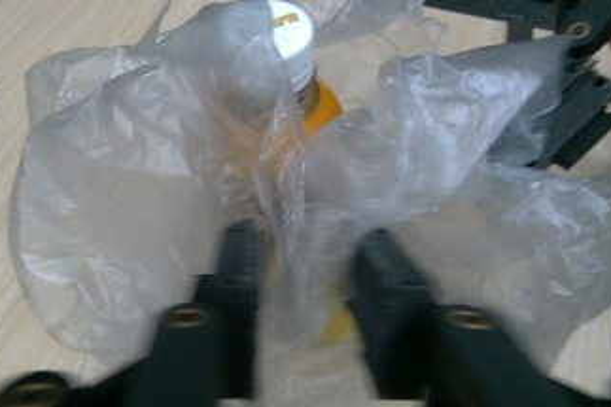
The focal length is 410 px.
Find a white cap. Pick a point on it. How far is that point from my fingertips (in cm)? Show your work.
Where the fingertips would meet: at (301, 254), depth ≈ 11.4 cm
White cap: at (292, 23), depth ≈ 11.2 cm
Forward = object depth − fingertip depth = 11.2 − 11.4 = -0.2 cm
Right of the fingertips ≈ -0.3 cm
Down from the fingertips ≈ -6.3 cm
Total distance = √(forward² + right² + down²) = √((-0.2)² + (-0.3)² + (-6.3)²) = 6.3 cm
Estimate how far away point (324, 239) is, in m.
0.09
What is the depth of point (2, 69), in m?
0.37
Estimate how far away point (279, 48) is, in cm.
10.8
